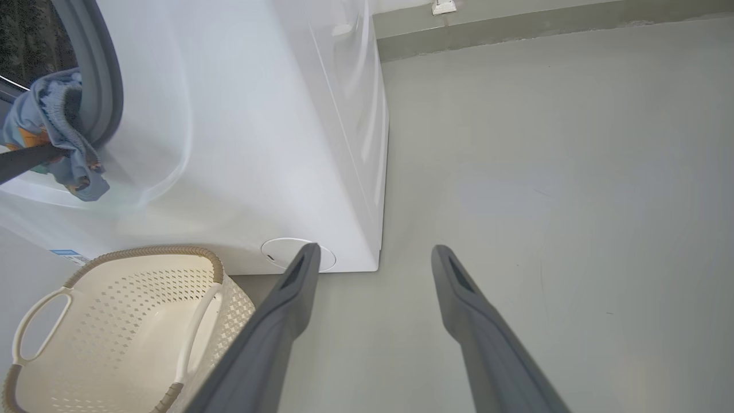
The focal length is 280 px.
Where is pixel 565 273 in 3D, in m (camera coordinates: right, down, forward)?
(0.258, 0.088, 0.358)

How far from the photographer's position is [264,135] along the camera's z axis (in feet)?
0.755

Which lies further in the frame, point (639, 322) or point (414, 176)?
point (414, 176)

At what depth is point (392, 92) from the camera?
71.9 cm

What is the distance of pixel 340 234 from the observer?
1.129ft

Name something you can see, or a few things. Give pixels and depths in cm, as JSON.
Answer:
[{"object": "skirting strip", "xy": [515, 28], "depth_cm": 71.7}]

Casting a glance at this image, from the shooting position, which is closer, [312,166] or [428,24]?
[312,166]

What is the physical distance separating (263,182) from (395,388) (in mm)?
276

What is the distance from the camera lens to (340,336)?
0.380 metres

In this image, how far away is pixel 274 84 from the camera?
0.638 feet

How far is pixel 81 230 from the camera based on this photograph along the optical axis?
1.289ft

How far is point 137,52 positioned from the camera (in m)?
0.201

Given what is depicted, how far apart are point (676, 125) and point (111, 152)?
0.825 metres

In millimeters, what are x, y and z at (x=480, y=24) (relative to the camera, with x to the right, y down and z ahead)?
(298, -473, 721)

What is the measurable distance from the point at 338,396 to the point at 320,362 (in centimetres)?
4.8

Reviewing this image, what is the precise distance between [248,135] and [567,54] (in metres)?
0.772

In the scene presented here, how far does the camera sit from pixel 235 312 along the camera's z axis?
0.357m

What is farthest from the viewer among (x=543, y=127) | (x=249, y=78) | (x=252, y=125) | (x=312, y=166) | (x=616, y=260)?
(x=543, y=127)
